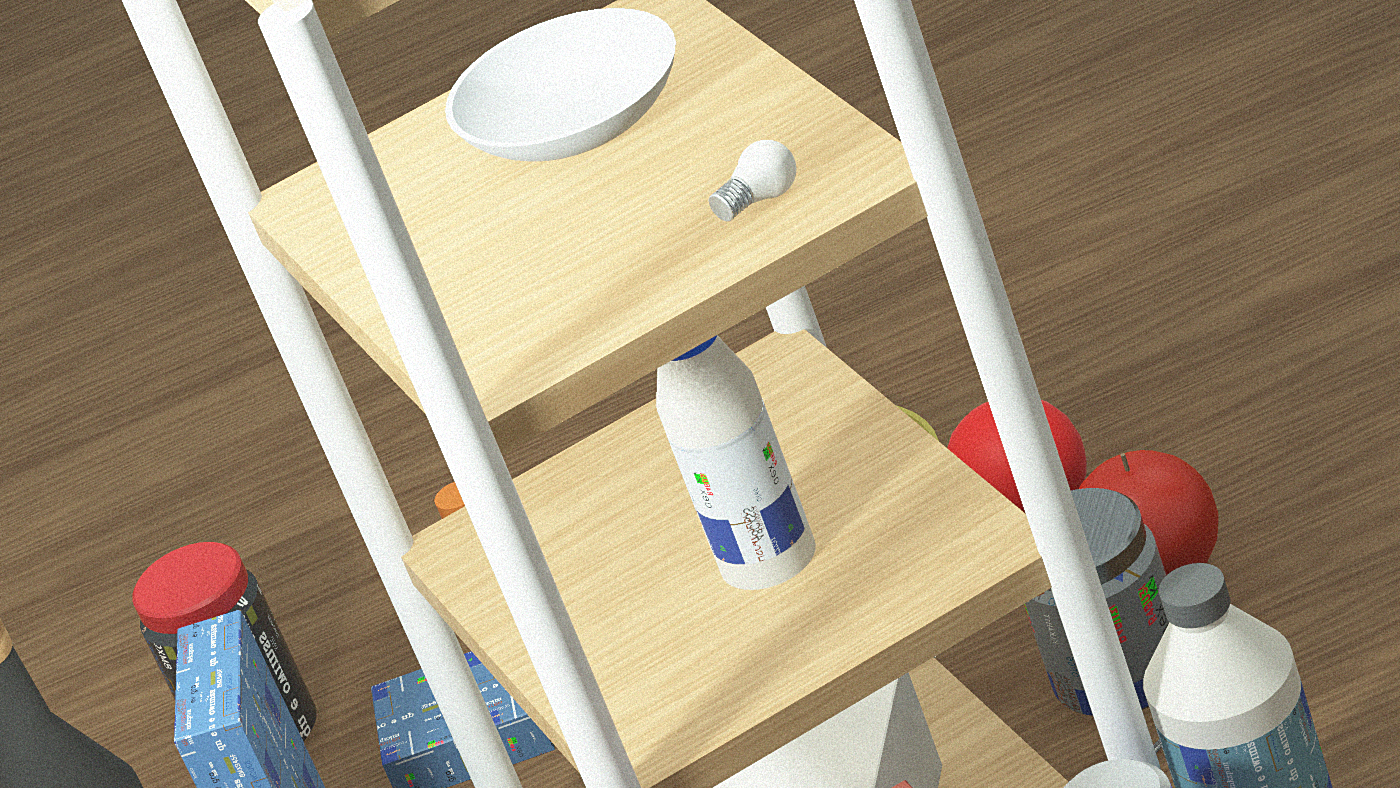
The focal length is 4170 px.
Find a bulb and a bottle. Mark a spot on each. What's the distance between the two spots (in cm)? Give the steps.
Bulb: at (755, 179), depth ~ 173.6 cm
Bottle: at (1228, 693), depth ~ 187.6 cm
Offset in the image plane ~ 31.0 cm
Depth offset = 187.6 - 173.6 = 14.0 cm
Straight-line distance = sqrt(offset in the image plane**2 + depth offset**2) = sqrt(31.0**2 + 14.0**2) = 34.0 cm
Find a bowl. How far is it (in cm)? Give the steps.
Pixel: (563, 85)
Opposite edges: (450, 125), (674, 50)
Apparent size = sqrt((674 - 450)**2 + (125 - 50)**2) = 236 px
Real size ~ 10.4 cm
Depth = focal length * real size / apparent size = 4170 * 10.4 / 236 = 183.8 cm
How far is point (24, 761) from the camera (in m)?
1.933
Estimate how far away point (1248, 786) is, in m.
1.899
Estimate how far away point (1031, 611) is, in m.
2.063
